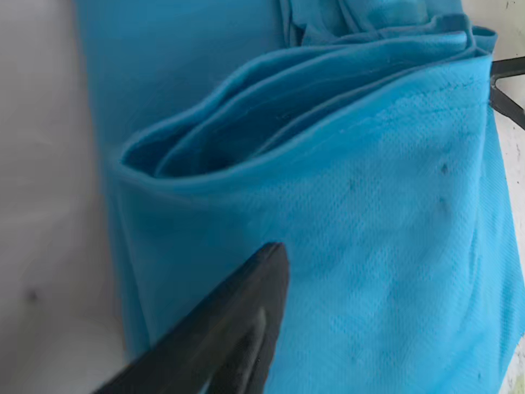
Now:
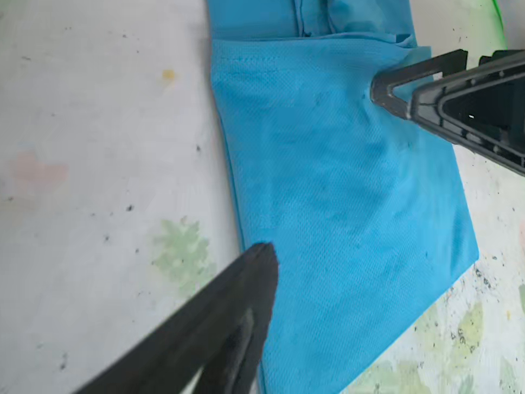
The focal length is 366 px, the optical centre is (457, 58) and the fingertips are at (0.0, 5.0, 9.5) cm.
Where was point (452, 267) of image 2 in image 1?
[500, 361]
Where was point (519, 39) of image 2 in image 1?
out of view
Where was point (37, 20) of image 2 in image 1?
out of view
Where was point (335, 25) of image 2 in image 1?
[351, 10]
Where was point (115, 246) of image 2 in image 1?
out of view
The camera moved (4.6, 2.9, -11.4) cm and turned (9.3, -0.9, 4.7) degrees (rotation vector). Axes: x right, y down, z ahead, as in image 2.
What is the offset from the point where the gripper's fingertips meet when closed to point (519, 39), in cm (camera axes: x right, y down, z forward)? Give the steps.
Match in image 1: out of view, so can't triangulate
Estimated depth ~ 25.1 cm
Right of the camera = (x - centre x) * depth / focal length = (519 - 457) * 25.1 / 366 = 4.3 cm
Down from the camera = (y - centre y) * depth / focal length = (39 - 58) * 25.1 / 366 = -1.3 cm
Offset = (right, down, depth) - fingertips = (4.3, -1.3, 25.1) - (0.0, 5.0, 9.5) = (4.3, -6.3, 15.6) cm
Between the fingers? no
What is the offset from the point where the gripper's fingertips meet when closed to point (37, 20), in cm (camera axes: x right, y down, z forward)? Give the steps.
Match in image 1: out of view, so can't triangulate
Estimated depth ~ 15.6 cm
Right of the camera ~ -18.0 cm
Down from the camera ~ -1.5 cm
Offset = (right, down, depth) - fingertips = (-18.0, -1.5, 15.6) - (0.0, 5.0, 9.5) = (-18.0, -6.5, 6.1) cm
Between the fingers? no
